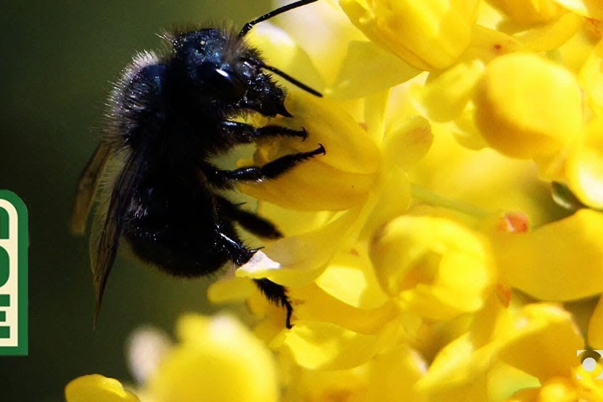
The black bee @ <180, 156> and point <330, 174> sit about 1.0 cm from each other.
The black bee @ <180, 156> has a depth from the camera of 7.9 cm.
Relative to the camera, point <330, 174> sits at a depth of 7.1 cm.
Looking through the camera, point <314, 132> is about 7.1 cm away.
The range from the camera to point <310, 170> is 7.1 cm.
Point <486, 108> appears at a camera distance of 6.5 cm.
